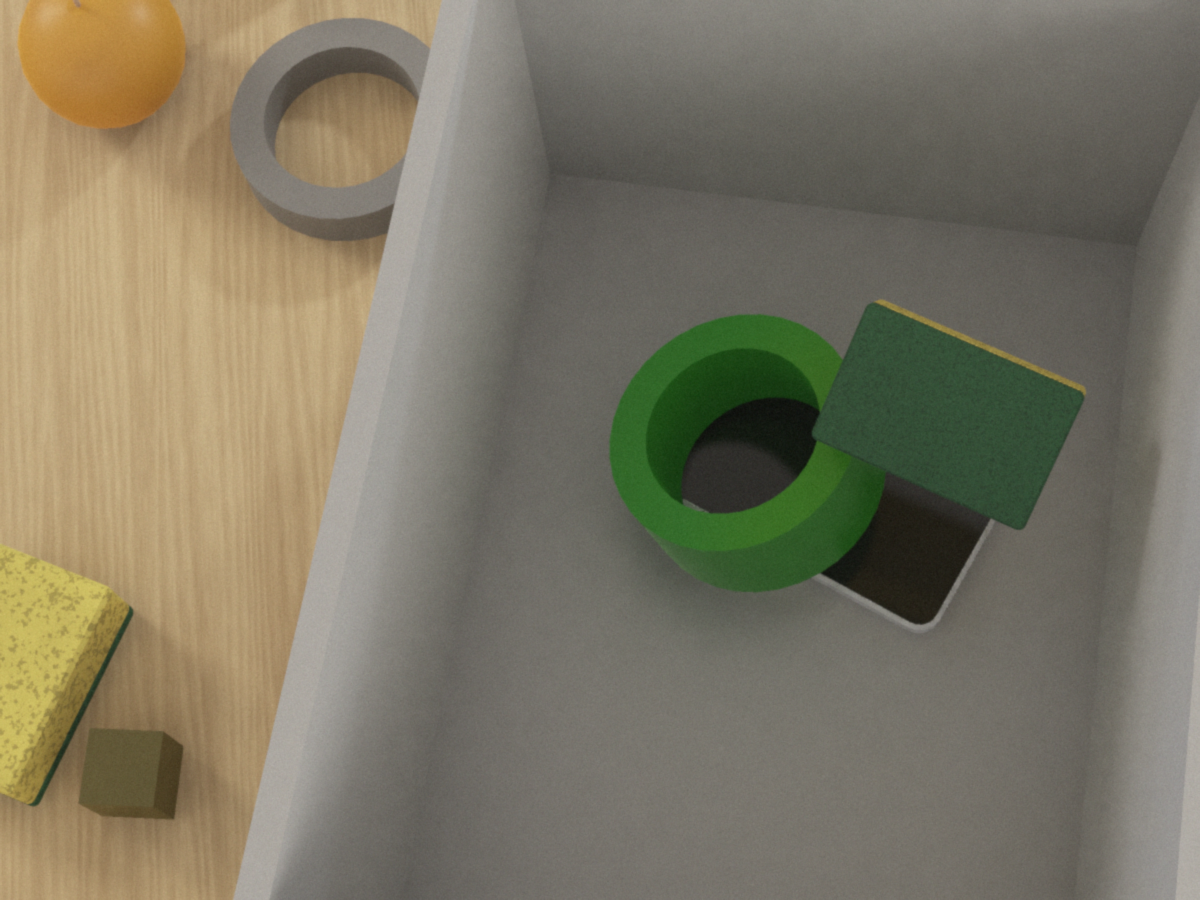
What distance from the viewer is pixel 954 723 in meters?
0.843

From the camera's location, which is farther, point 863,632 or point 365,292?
point 365,292

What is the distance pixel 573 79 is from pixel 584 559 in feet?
0.693

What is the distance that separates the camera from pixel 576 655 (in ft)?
2.838

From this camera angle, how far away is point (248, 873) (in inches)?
24.63

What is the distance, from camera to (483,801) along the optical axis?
846 mm

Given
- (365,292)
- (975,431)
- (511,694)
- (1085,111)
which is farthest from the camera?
(365,292)

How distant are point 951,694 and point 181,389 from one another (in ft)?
1.248

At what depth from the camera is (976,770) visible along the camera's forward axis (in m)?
0.836

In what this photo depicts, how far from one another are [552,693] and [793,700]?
10.5cm

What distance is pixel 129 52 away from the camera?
36.18 inches

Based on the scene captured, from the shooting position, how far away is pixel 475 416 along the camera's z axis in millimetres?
847

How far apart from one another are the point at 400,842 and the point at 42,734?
0.162 meters

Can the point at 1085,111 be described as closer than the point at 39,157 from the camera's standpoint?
Yes

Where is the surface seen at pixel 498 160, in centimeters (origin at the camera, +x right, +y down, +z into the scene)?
(-4.2, -12.0, 81.9)

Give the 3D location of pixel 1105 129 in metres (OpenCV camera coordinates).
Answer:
(0.210, -0.133, 0.820)

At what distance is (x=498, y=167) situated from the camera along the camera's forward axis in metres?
0.821
